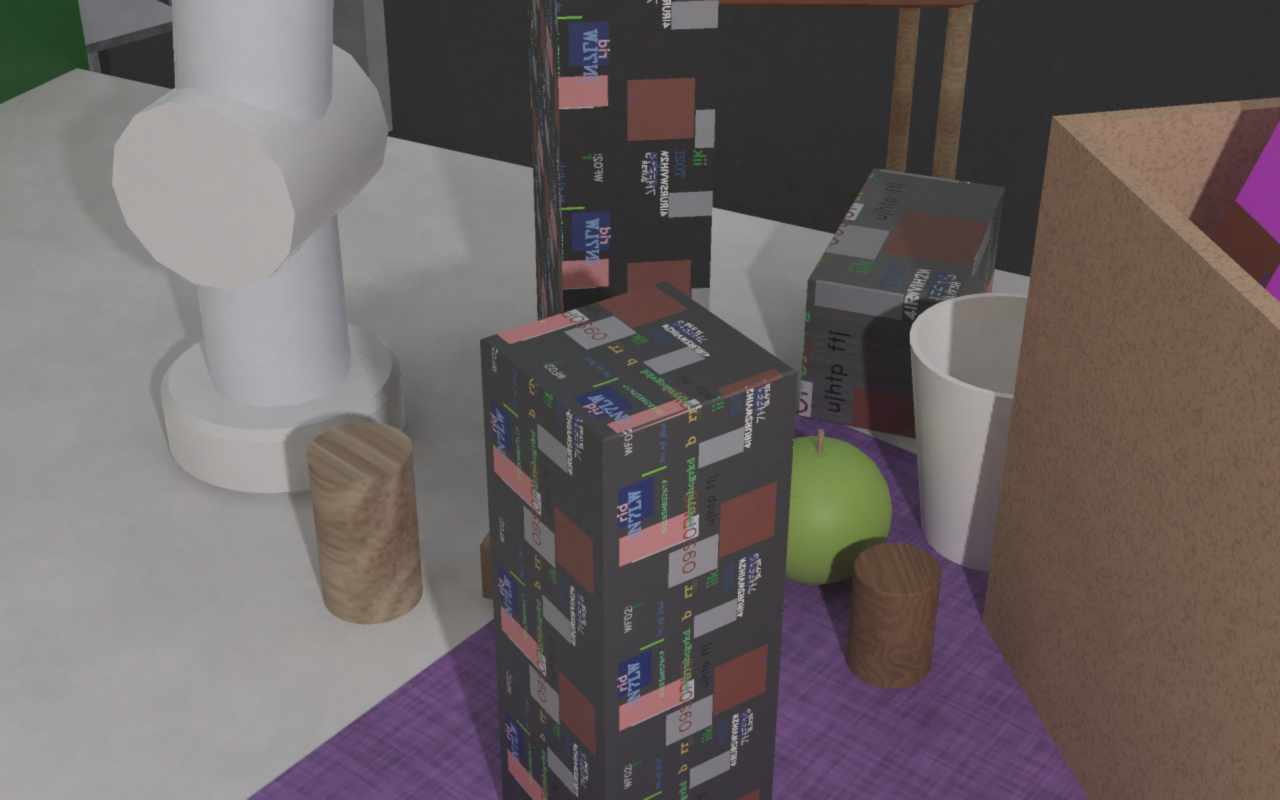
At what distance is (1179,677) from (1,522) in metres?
0.502

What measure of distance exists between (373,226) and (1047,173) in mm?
510

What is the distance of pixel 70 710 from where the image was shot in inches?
26.15

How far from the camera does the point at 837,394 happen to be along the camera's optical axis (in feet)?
2.714

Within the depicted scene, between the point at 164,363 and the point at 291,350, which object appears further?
the point at 164,363

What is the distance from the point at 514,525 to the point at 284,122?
25.6 cm

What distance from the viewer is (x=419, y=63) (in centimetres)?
304.6

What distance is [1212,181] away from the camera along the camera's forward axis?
612mm

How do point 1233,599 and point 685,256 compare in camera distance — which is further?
point 685,256

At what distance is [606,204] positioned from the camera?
67.6 cm

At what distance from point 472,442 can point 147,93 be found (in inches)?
19.76

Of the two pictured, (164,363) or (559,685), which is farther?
(164,363)

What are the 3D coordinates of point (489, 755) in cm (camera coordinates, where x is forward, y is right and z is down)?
(64.3, -5.5, 13.1)

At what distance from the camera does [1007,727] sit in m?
0.657

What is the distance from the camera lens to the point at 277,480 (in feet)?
2.550

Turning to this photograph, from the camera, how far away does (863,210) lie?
33.99 inches

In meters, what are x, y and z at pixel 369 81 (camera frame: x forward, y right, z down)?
(0.769, -0.119, -0.140)
